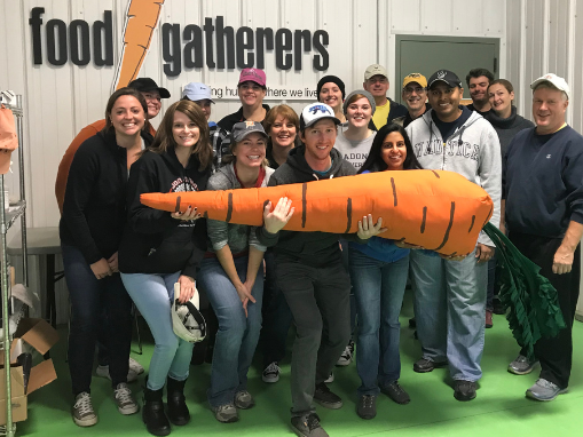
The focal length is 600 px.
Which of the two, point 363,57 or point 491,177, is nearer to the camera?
point 491,177

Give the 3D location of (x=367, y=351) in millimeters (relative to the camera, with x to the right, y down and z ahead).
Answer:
(352, 621, 2799)

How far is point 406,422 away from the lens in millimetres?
2761

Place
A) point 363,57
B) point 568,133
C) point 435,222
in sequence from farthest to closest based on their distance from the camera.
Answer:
1. point 363,57
2. point 568,133
3. point 435,222

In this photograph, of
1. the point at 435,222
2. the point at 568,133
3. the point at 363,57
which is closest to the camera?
the point at 435,222

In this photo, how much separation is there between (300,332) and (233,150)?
0.86 m

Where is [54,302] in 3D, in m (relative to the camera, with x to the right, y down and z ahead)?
(-1.53, 0.54, 4.01)

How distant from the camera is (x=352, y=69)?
15.6 ft

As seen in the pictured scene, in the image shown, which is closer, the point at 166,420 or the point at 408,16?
the point at 166,420

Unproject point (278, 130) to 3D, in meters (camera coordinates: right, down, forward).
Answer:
(-0.06, -0.43, 3.00)

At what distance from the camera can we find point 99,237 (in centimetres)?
286

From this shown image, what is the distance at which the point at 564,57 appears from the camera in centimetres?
442

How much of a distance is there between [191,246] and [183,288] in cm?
19

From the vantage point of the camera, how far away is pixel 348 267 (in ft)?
9.37

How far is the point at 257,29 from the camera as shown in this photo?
456 centimetres

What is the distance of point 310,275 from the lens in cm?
261

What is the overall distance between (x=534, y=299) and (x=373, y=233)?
880 millimetres

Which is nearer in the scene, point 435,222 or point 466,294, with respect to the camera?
point 435,222

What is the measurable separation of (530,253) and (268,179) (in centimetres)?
138

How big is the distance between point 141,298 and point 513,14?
157 inches

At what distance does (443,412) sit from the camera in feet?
9.38

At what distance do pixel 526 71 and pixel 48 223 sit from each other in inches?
153

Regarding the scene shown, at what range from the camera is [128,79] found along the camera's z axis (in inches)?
173
